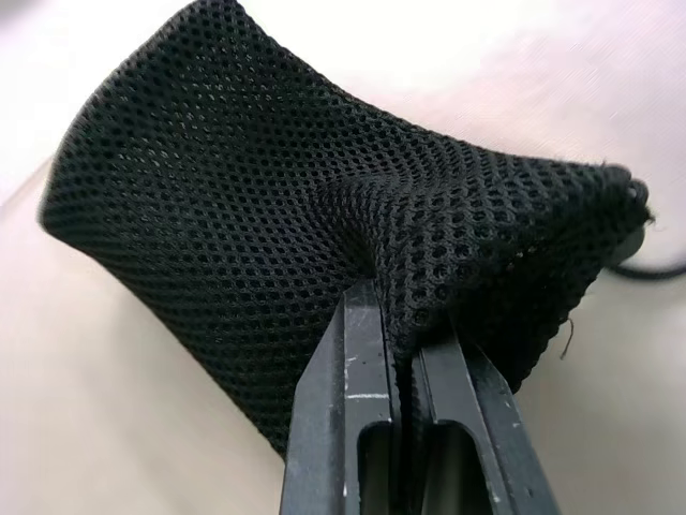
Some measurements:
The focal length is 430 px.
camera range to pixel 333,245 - 112mm
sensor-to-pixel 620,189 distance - 73mm
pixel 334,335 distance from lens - 69mm
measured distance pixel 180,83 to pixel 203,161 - 25mm
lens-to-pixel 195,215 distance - 118mm
